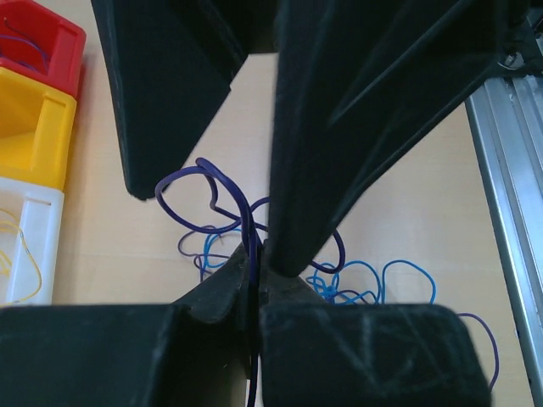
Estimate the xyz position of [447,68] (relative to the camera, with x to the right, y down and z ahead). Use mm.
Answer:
(42, -34, 80)

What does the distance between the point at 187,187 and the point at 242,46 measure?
0.673 feet

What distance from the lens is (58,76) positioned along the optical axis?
1.164 ft

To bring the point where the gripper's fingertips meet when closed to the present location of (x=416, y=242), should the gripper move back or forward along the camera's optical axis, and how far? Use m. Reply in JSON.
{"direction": "forward", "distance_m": 0.132}

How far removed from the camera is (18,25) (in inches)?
14.93

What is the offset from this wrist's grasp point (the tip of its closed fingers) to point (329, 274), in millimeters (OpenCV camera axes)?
(52, 38, 123)

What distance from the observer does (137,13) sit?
0.103 metres

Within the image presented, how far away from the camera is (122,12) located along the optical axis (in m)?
0.099

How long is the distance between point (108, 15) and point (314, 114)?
79 mm

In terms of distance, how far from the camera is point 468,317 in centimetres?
25.1

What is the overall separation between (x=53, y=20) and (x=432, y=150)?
0.447 meters

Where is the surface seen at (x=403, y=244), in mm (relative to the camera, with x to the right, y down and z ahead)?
(110, 31, 282)

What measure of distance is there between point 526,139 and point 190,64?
337mm

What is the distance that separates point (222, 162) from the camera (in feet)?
1.104

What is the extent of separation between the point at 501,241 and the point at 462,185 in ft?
0.191

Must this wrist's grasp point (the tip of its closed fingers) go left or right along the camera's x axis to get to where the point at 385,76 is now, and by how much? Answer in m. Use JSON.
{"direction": "right", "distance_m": 0.030}

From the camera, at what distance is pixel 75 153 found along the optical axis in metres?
0.359

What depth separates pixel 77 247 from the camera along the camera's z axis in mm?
306

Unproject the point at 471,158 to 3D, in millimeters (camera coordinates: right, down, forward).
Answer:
(188, -47, 313)

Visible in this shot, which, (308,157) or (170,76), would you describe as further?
(170,76)

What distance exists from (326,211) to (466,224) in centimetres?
25.8

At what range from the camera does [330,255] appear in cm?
28.3

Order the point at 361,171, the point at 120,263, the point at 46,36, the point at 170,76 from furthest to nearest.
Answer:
the point at 46,36
the point at 120,263
the point at 170,76
the point at 361,171

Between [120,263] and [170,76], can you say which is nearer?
[170,76]

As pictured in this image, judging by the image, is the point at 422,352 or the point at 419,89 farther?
the point at 419,89

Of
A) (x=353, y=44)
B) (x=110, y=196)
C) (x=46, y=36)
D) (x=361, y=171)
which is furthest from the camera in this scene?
(x=46, y=36)

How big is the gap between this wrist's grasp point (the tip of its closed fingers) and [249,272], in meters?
0.049
